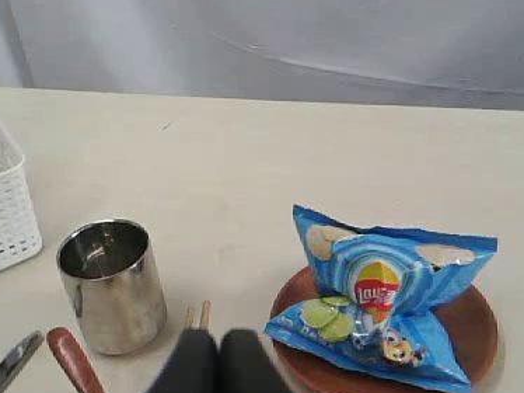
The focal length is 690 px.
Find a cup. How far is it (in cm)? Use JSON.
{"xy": [107, 261], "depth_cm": 52.4}
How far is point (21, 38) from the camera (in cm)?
113.7
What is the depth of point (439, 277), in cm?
42.2
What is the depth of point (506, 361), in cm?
44.9
